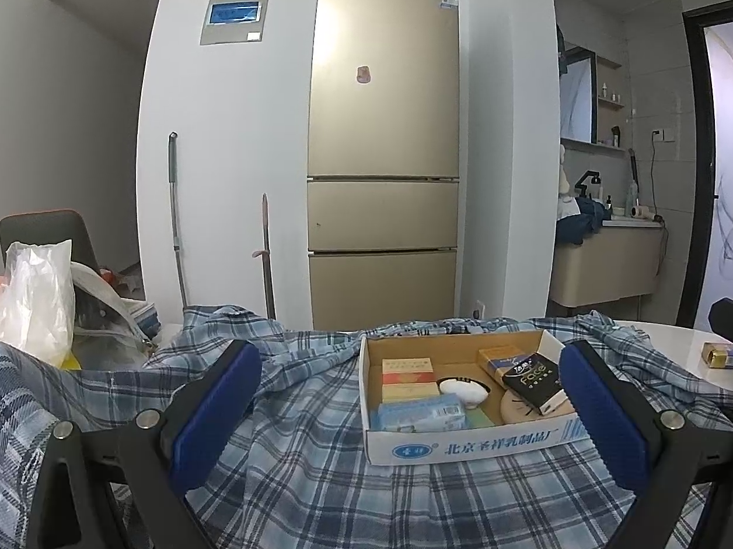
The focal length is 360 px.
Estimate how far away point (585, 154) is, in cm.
193.9
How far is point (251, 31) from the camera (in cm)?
141.1
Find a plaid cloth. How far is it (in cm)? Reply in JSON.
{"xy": [309, 522], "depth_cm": 18.6}
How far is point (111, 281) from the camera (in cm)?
209.0
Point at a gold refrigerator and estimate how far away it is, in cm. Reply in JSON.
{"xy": [383, 135], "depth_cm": 116.5}
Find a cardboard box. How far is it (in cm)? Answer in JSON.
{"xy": [455, 354], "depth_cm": 43.7}
